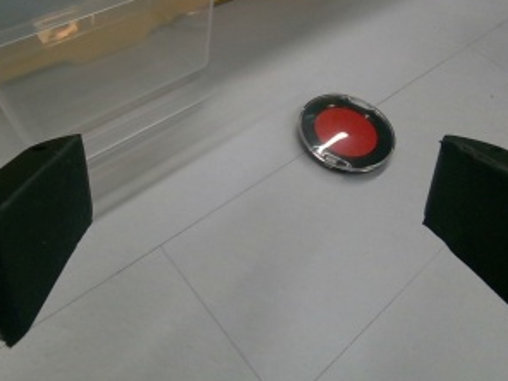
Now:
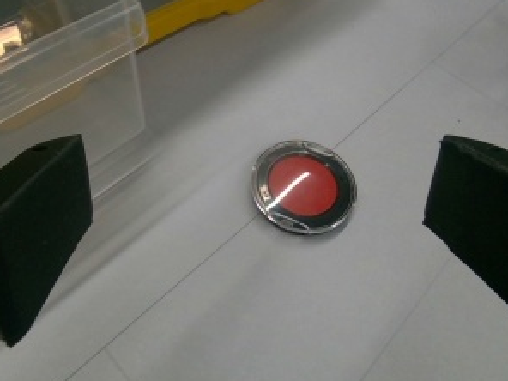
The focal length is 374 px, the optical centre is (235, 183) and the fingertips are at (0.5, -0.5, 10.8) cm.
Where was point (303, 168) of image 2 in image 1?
[346, 117]
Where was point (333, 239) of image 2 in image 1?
[373, 180]
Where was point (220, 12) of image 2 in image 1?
out of view
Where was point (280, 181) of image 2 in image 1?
[325, 126]
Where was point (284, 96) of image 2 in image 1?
[329, 60]
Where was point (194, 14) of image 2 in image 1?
out of view
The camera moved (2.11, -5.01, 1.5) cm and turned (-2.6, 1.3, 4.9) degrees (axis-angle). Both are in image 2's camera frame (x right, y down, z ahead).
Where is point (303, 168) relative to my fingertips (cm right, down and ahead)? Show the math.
In image 1: (346, 117)
Lens distortion: small
Without the rotation = (346, 117) rotated by (2.6, -1.3, -4.9) degrees = (331, 91)
Shift in y = 91 - 168 = -77 px
Pixels from centre = 91 - 183 = -92 px
Depth = (focal length * move down - pixels from centre * move ahead) / shift = (374 * (-5.01) - (-92) * 1.5) / (-77) = (-1873.74 - (-138)) / (-77) = -1735.74 / (-77) = 22.5 cm
Right of the camera = (x - centre x) * depth / focal length = (303 - 235) * 22.5 / 374 = 4.1 cm
Down from the camera = (y - centre y) * depth / focal length = (168 - 183) * 22.5 / 374 = -0.9 cm
Offset = (right, down, depth) - fingertips = (4.1, -0.9, 22.5) - (0.5, -0.5, 10.8) = (3.6, -0.4, 11.7) cm
Between the fingers? no
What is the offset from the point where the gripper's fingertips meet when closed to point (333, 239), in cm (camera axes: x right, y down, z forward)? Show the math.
In image 1: (373, 180)
Lens distortion: small
Without the rotation = (373, 180) rotated by (2.6, -1.3, -4.9) degrees = (362, 152)
Shift in y = 152 - 239 = -87 px
Pixels from centre = 152 - 183 = -31 px
Depth = (focal length * move down - pixels from centre * move ahead) / shift = (374 * (-5.01) - (-31) * 1.5) / (-87) = (-1873.74 - (-46.5)) / (-87) = -1827.24 / (-87) = 21.0 cm
Right of the camera = (x - centre x) * depth / focal length = (333 - 235) * 21.0 / 374 = 5.5 cm
Down from the camera = (y - centre y) * depth / focal length = (239 - 183) * 21.0 / 374 = 3.1 cm
Offset = (right, down, depth) - fingertips = (5.5, 3.1, 21.0) - (0.5, -0.5, 10.8) = (5.0, 3.6, 10.2) cm
Between the fingers? no
